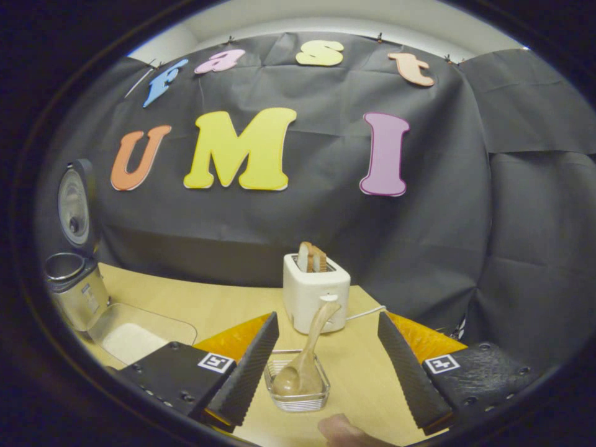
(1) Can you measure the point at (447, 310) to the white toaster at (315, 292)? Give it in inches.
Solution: The white toaster at (315, 292) lies at a distance from the point at (447, 310) of about 24.3 in.
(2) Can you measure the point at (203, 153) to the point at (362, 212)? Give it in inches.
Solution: The point at (362, 212) lies at a distance from the point at (203, 153) of about 22.0 in.
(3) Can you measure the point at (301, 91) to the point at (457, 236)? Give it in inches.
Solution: The point at (457, 236) lies at a distance from the point at (301, 91) of about 31.1 in.
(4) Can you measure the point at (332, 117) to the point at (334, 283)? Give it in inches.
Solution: The point at (334, 283) lies at a distance from the point at (332, 117) of about 22.2 in.
